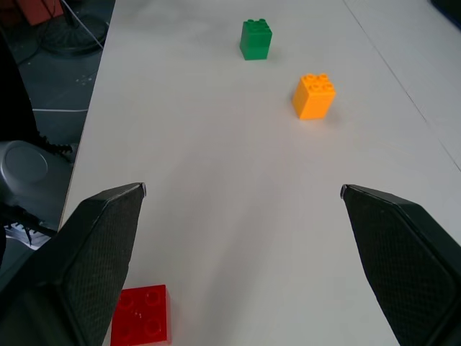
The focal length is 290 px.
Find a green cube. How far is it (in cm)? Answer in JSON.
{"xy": [256, 34], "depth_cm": 35.8}
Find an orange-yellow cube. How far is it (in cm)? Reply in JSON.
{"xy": [314, 95], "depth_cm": 29.0}
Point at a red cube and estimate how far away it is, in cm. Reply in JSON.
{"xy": [141, 315], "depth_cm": 16.4}
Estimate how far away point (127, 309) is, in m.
0.17
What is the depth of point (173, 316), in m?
0.20
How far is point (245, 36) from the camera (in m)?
0.37
